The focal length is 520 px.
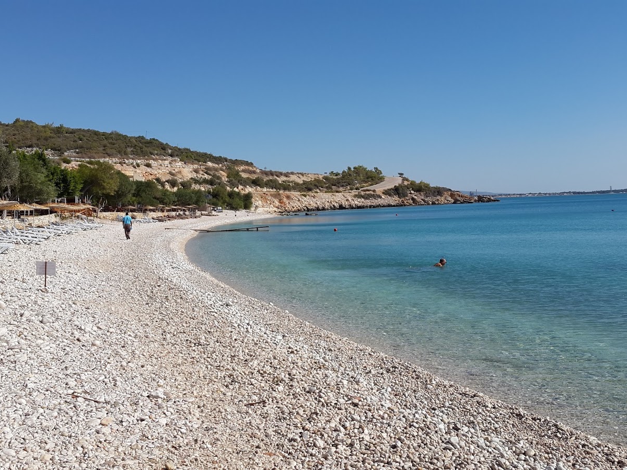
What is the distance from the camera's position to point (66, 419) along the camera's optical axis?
503cm

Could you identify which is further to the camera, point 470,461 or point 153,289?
point 153,289

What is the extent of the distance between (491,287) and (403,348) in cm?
880

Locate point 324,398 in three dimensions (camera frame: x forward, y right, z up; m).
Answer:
(6.59, 0.14, -2.05)

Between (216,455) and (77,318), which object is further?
(77,318)

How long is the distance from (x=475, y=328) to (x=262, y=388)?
6.45 metres

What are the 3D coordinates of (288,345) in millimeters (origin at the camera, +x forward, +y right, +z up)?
(9263, -446, -1969)

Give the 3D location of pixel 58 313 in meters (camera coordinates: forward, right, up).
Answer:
(9.56, -4.79, -1.47)

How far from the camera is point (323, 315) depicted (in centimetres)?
1298

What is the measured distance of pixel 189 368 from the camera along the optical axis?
7.40 metres

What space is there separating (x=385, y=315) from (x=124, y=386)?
315 inches

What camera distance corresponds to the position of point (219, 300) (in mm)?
13443

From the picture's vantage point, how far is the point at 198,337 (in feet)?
30.5

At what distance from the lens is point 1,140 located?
41658mm

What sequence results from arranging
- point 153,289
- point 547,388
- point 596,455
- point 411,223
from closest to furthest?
point 596,455
point 547,388
point 153,289
point 411,223

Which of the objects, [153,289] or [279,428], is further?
[153,289]

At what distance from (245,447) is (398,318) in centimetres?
817

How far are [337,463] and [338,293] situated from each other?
11475 millimetres

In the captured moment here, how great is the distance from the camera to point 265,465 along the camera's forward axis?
471 cm

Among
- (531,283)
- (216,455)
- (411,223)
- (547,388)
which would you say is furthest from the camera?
(411,223)

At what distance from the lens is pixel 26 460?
4.15 metres

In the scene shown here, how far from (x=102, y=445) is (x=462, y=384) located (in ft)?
17.6

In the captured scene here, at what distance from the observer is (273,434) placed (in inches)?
212
